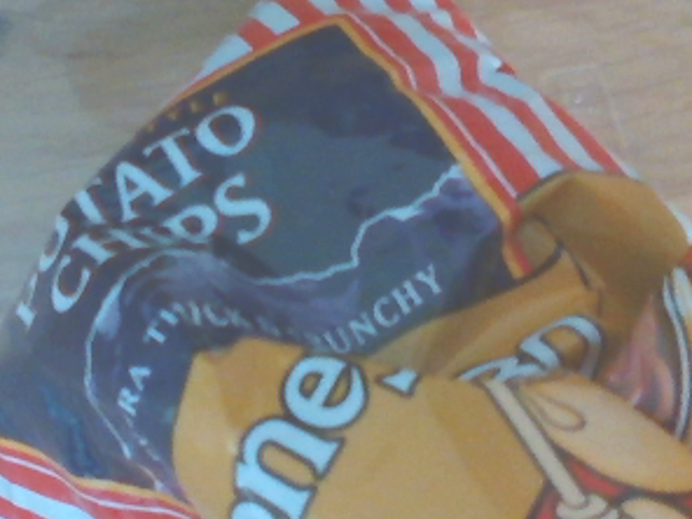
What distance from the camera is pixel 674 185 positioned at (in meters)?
0.27

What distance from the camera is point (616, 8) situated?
0.906 ft

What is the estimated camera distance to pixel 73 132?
27.7 cm

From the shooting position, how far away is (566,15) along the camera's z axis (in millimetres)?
276

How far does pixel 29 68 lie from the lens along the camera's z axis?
279 mm

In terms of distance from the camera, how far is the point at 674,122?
0.897 feet

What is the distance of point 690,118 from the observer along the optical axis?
0.27m
